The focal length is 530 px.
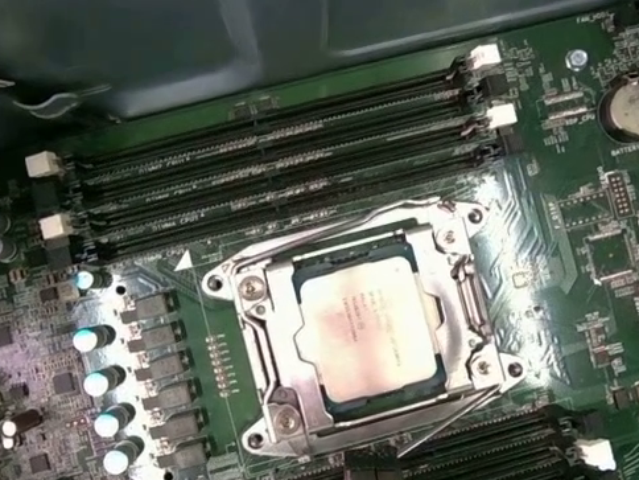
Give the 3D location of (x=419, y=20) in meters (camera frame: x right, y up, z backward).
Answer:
(0.032, 0.071, -0.172)

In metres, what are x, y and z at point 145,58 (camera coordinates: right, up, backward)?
(-0.051, 0.053, -0.157)

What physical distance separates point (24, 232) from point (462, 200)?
0.153 m

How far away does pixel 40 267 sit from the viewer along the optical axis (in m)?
0.182

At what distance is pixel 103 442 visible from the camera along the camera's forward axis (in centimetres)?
17.7

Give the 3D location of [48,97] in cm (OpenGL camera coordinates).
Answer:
(-8.3, 4.4, -16.5)

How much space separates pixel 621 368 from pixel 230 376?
139 millimetres

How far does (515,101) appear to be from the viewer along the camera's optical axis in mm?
189

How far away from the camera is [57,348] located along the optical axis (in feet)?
0.591

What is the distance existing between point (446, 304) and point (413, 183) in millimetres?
44

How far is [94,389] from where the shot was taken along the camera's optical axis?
6.72 inches

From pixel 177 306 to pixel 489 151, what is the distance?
0.388 feet

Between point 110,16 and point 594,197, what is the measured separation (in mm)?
165

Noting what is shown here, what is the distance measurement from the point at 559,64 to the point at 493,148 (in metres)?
0.048

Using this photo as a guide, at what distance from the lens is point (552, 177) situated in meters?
0.187

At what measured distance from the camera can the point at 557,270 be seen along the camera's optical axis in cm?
18.4

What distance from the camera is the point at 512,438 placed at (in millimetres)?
176

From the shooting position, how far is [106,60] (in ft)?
0.503
